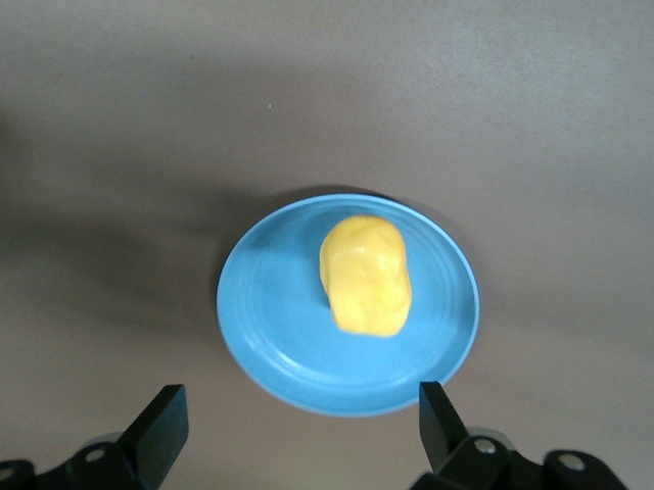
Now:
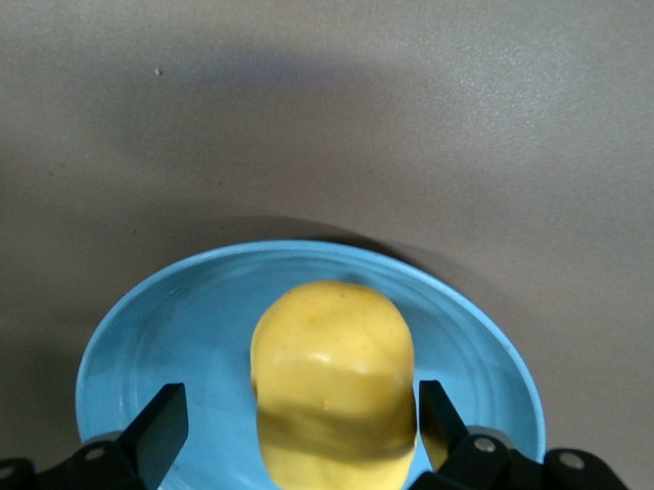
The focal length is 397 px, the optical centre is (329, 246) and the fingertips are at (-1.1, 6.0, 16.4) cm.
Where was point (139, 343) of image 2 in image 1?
[251, 259]
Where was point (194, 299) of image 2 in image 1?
[283, 232]
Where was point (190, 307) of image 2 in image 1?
[280, 237]
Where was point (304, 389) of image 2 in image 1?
[353, 266]
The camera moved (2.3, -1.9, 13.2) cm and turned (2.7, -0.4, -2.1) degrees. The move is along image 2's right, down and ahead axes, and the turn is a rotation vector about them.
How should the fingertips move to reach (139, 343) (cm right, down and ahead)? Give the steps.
In image 1: (251, 259)
Lens distortion: small
Without the rotation = (251, 259) rotated by (-2.7, 0.4, 2.1) degrees = (253, 275)
Shift in x = 253 - 139 = 114 px
Pixels from centre = 253 - 329 = -76 px
Depth = (focal length * move right - pixels from centre * move ahead) / shift = (397 * 2.3 - (-76) * 13.2) / 114 = (913.1 - (-1003.2)) / 114 = 1916.3 / 114 = 16.8 cm
Right of the camera = (x - centre x) * depth / focal length = (139 - 329) * 16.8 / 397 = -8.0 cm
Down from the camera = (y - centre y) * depth / focal length = (343 - 246) * 16.8 / 397 = 4.1 cm
From the fingertips = (right, down, depth) - fingertips = (-8.0, 4.1, 16.8) - (-1.1, 6.0, 16.4) = (-6.9, -1.9, 0.4) cm
Would the fingertips close on that exact spot? no
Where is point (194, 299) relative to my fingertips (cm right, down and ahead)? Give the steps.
In image 1: (283, 232)
Lens distortion: small
Without the rotation = (283, 232) rotated by (-2.7, 0.4, 2.1) degrees = (286, 249)
Shift in x = 286 - 194 = 92 px
Pixels from centre = 286 - 329 = -43 px
Depth = (focal length * move right - pixels from centre * move ahead) / shift = (397 * 2.3 - (-43) * 13.2) / 92 = (913.1 - (-567.6)) / 92 = 1480.7 / 92 = 16.1 cm
Right of the camera = (x - centre x) * depth / focal length = (194 - 329) * 16.1 / 397 = -5.5 cm
Down from the camera = (y - centre y) * depth / focal length = (299 - 246) * 16.1 / 397 = 2.1 cm
From the fingertips = (right, down, depth) - fingertips = (-5.5, 2.1, 16.1) - (-1.1, 6.0, 16.4) = (-4.4, -3.9, -0.3) cm
Would the fingertips close on that exact spot? no
